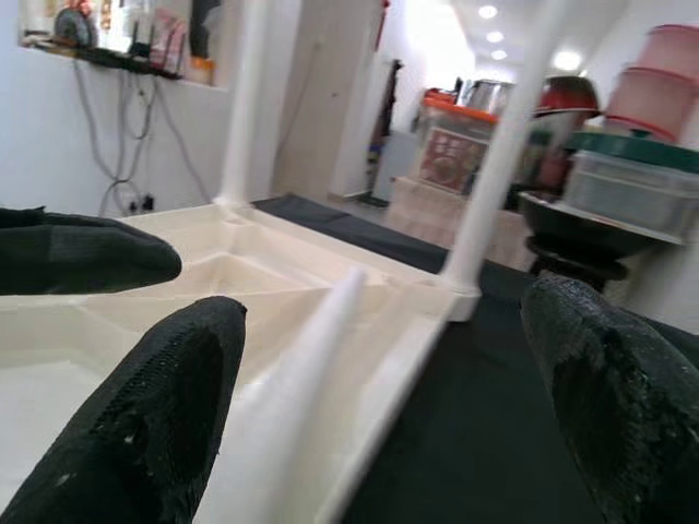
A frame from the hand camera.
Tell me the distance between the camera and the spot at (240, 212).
57.9 centimeters.
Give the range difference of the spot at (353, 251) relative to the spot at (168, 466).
47.5 centimeters.
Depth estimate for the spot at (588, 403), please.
7.4 centimeters.
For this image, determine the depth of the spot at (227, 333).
8.9 centimeters.
